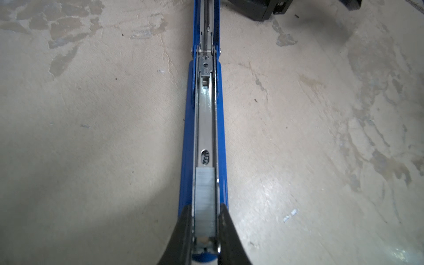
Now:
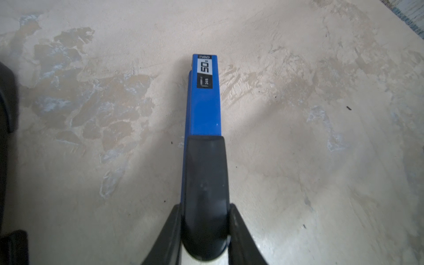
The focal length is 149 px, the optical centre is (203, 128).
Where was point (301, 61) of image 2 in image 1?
out of view
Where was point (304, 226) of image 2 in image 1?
[256, 100]
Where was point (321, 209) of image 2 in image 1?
[272, 88]
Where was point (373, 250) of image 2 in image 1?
[320, 118]
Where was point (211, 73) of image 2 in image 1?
out of view
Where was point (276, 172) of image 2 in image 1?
[227, 60]
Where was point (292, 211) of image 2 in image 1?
[244, 89]
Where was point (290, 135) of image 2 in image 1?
[241, 33]
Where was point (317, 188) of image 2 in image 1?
[268, 73]
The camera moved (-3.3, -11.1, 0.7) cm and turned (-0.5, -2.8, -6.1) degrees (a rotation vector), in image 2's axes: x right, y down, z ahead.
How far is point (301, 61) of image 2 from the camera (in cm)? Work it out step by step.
Match in image 1: out of view, so can't triangulate
Depth by eye ≈ 20.6 cm
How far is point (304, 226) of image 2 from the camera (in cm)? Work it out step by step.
Match in image 1: (256, 100)
Lens distortion: small, but non-square pixels can throw off triangulation
Depth by eye ≈ 14.4 cm
